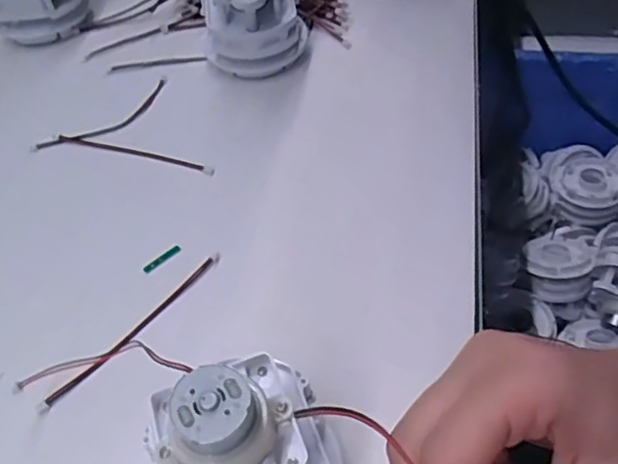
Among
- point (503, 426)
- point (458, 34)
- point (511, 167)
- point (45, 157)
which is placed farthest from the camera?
point (511, 167)

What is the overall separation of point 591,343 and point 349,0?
35.7cm

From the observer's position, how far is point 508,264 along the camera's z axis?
54.5 centimetres

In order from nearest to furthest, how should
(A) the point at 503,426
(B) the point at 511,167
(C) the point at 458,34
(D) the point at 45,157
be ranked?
(A) the point at 503,426 → (D) the point at 45,157 → (C) the point at 458,34 → (B) the point at 511,167

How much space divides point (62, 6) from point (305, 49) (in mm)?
178

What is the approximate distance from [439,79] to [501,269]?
0.694ft

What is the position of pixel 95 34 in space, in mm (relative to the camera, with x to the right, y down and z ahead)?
(-156, -144, 451)

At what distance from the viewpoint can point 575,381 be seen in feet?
0.563

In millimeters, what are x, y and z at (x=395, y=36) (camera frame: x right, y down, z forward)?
(60, -136, 427)

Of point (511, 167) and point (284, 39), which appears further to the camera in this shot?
point (511, 167)

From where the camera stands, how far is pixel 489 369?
182 mm

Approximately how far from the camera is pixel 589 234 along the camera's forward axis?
0.653 meters

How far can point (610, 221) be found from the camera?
0.656 m

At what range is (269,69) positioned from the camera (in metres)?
0.402

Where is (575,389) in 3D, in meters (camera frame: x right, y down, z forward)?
(0.074, 0.043, 0.171)

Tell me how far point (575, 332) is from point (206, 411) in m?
0.473

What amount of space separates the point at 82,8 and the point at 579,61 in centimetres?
51.6

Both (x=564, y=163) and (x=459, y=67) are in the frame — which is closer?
(x=459, y=67)

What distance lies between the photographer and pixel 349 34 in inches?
16.86

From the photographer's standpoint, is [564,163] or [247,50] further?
[564,163]

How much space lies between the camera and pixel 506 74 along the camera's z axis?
0.694m

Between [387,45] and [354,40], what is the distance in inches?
0.91

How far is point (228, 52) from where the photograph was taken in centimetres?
39.2
